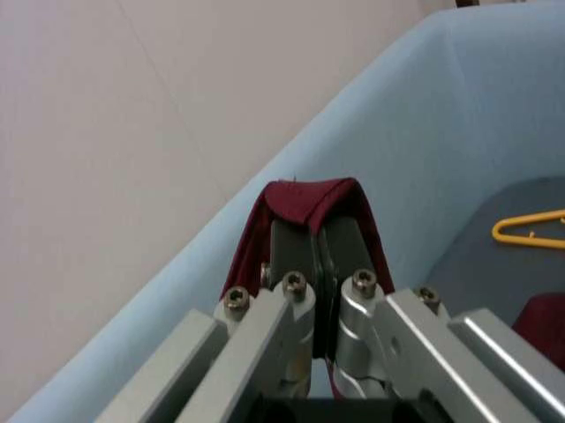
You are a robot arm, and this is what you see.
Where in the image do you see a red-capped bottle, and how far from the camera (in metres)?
I don't see any red-capped bottle in this image.

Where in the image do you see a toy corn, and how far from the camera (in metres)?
I can't see the toy corn here.

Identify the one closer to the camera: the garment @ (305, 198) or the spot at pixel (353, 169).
The garment @ (305, 198), I think.

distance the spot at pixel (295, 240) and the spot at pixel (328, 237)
Straight line: 0.014 meters.

